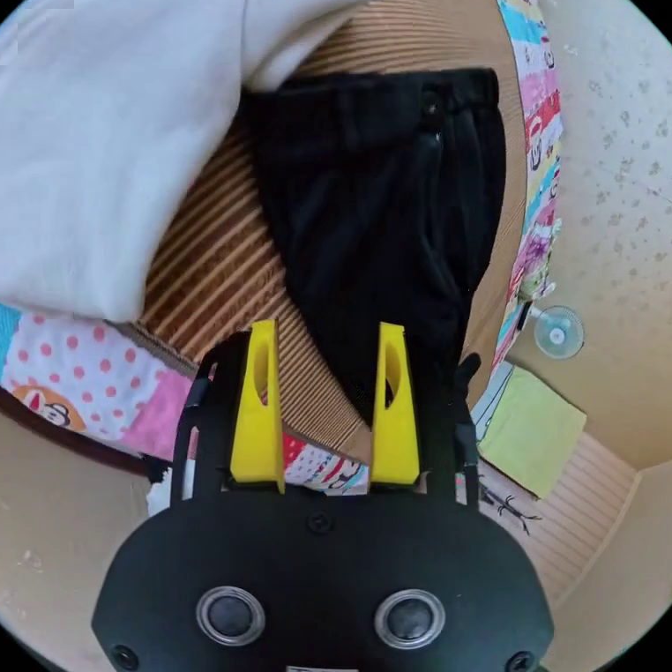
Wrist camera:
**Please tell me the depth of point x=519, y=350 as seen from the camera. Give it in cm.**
230.1 cm

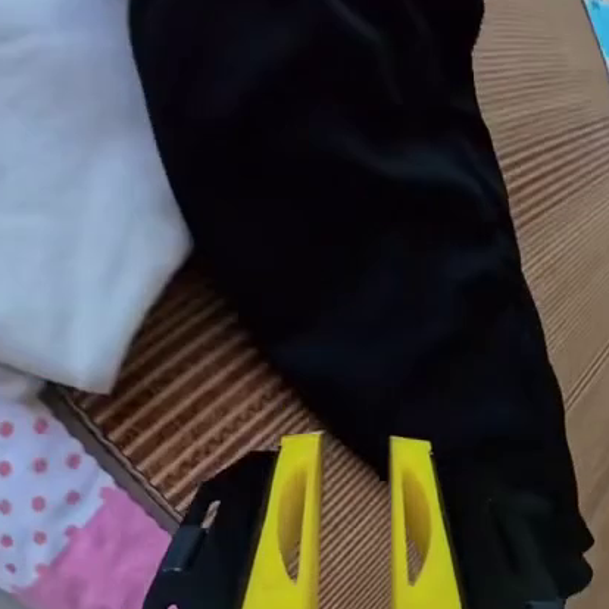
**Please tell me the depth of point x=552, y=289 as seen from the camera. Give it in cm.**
57.2 cm

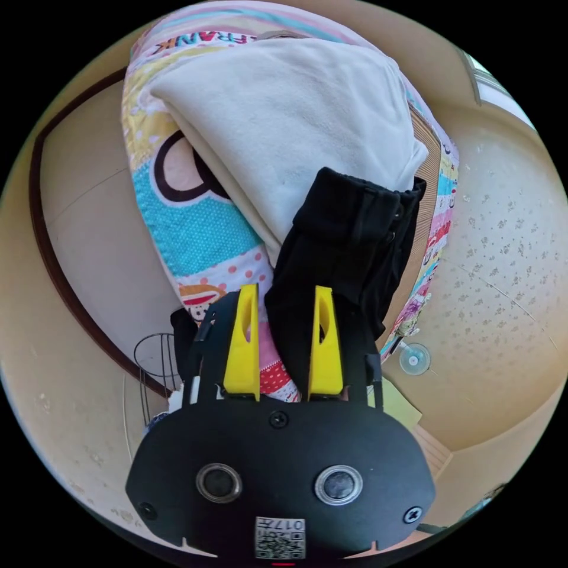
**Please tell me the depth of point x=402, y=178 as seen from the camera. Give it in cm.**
23.2 cm

